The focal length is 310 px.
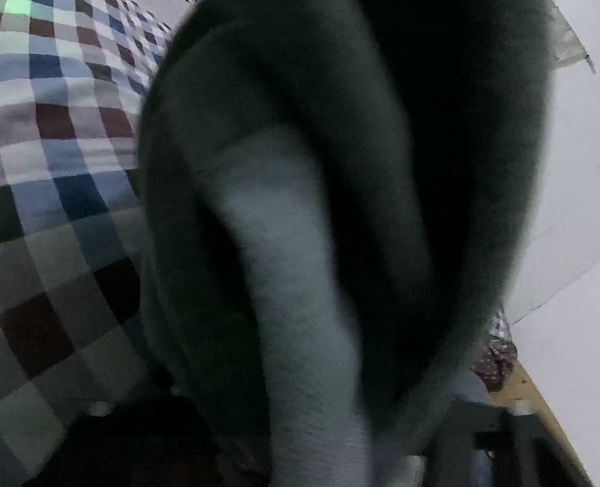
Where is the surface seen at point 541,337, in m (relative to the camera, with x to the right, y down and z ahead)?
(1.105, 0.423, 1.052)

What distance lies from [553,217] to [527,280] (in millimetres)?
360

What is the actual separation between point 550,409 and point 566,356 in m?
0.296

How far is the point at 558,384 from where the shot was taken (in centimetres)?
77.6

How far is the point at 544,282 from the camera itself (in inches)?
48.98

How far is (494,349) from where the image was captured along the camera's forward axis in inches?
38.03

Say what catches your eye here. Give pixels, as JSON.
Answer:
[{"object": "grey garment", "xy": [316, 254]}, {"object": "checked bedspread", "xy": [17, 154]}]

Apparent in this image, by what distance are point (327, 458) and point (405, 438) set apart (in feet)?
0.069

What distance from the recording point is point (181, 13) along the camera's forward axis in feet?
1.475

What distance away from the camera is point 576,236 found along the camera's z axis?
1.167 m

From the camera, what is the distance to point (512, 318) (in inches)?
51.72

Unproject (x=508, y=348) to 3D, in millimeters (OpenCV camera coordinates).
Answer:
(829, 413, 975)

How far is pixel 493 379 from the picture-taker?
98.8 cm

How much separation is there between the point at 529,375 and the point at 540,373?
0.162ft

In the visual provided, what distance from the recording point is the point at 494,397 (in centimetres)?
89.7
